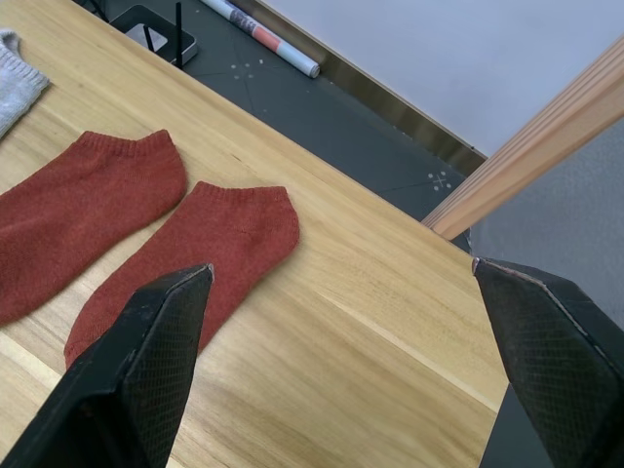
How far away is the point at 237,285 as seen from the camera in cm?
25.0

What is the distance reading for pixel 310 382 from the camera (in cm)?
23.8

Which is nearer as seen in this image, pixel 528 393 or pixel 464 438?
pixel 528 393

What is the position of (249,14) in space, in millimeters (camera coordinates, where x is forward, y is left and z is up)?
(1098, 172, 637)

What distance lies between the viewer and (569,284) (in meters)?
0.074

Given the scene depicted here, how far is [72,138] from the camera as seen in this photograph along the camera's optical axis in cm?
28.8

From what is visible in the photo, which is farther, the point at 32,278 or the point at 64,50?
the point at 64,50

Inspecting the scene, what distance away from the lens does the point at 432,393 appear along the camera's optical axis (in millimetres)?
250

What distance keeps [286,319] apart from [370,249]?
0.273 ft

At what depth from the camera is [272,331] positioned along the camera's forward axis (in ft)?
0.810

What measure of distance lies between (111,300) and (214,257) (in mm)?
67

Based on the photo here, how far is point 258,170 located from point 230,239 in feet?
0.216

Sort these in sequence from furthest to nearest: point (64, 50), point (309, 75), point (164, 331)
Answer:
1. point (309, 75)
2. point (64, 50)
3. point (164, 331)

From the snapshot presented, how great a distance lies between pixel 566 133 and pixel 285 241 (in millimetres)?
200

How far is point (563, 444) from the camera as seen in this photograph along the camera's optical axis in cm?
6.8

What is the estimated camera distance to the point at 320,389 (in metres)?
0.237

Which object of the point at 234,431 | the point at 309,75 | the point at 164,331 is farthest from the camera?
the point at 309,75

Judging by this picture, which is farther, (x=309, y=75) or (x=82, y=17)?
(x=309, y=75)

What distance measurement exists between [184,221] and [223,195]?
1.34 inches

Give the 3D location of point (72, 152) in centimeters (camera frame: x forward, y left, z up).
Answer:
(27.8, 17.3, 5.9)

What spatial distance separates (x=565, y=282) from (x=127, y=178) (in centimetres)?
27.7

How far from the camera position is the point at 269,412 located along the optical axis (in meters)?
0.226

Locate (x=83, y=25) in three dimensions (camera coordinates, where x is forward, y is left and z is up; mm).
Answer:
(332, 197, 182)
